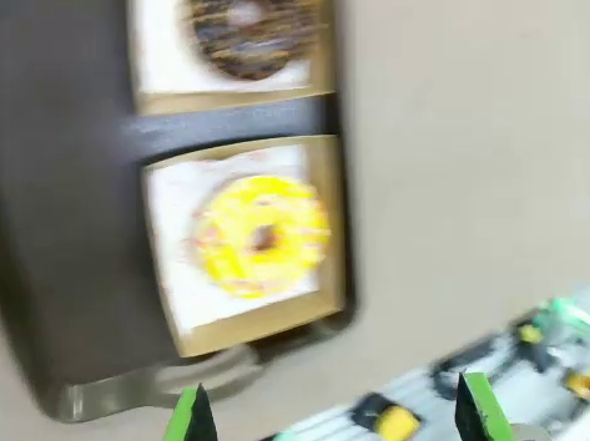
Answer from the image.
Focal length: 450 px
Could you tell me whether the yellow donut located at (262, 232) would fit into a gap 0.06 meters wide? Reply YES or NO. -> NO
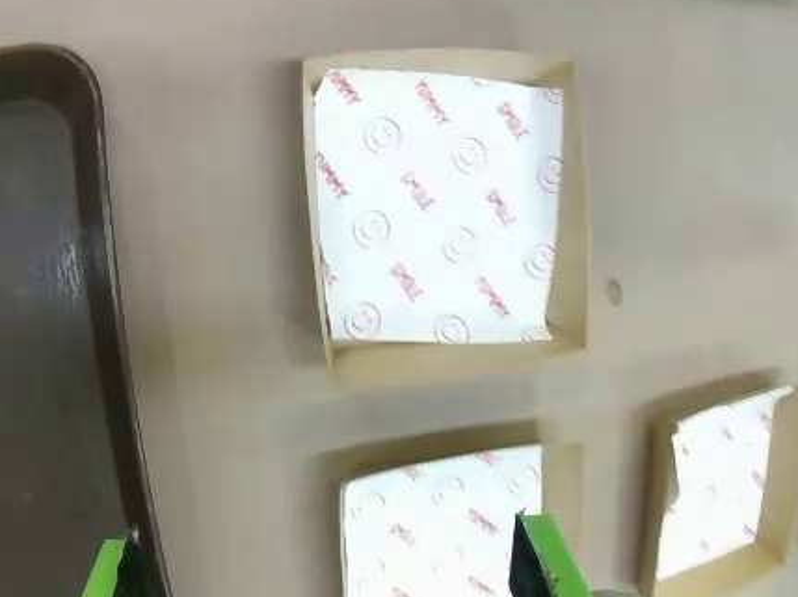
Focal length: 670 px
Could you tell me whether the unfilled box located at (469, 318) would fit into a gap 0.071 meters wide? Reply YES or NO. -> NO
